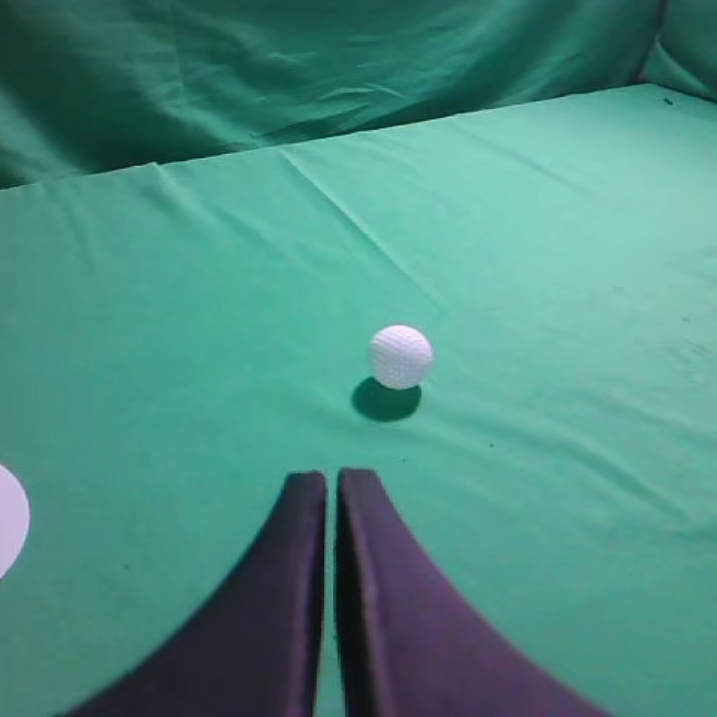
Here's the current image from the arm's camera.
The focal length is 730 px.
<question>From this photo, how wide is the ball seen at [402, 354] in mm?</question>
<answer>39 mm.</answer>
